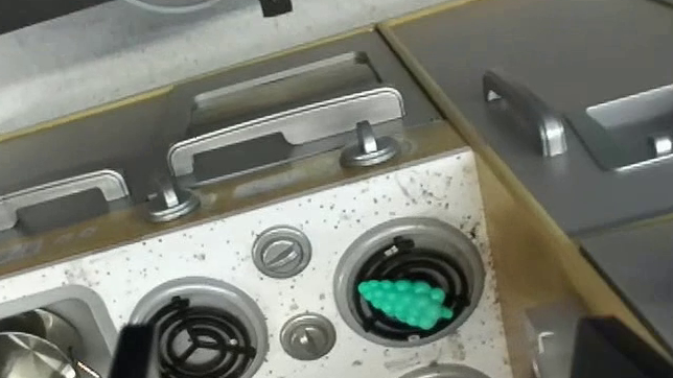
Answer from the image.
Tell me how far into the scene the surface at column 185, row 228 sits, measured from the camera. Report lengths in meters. 0.680 m
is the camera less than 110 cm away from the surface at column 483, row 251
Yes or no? Yes
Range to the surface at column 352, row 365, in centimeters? 74.8 cm
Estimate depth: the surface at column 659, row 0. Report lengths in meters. 0.916 m
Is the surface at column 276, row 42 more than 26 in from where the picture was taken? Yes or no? Yes
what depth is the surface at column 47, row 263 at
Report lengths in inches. 27.2 in
